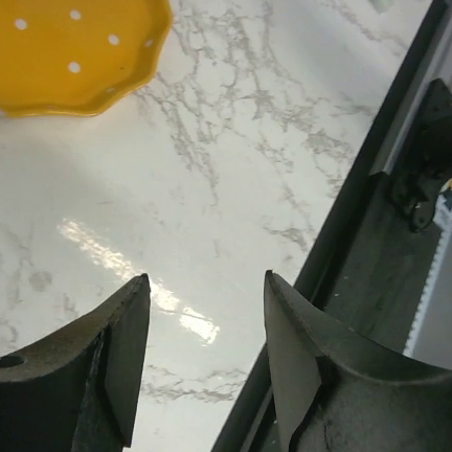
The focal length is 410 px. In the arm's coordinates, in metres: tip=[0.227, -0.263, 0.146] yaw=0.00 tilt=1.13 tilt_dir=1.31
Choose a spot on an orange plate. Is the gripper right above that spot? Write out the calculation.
Orange plate: pixel (28, 47)
Going straight down, the gripper lands at: (106, 295)
Error right in the image ~ -0.060 m
Error up in the image ~ 0.150 m
Image right, in the arm's axes = (cos(yaw), sin(yaw)) = (cos(0.00), sin(0.00)) = (1.000, 0.000)
Image up, in the arm's axes = (-sin(yaw), cos(yaw)) = (0.000, 1.000)
Move = error right * image right + error up * image up = -0.060 * (1.000, 0.000) + 0.150 * (0.000, 1.000) = (-0.060, 0.150) m
Goal = tip + move = (0.227, -0.263) + (-0.060, 0.150) = (0.167, -0.113) m
Length of the move = sqrt((-0.060)**2 + 0.150**2) = 0.162 m
Lined up (within 0.02 m)? 0.162 >= 0.02, so no
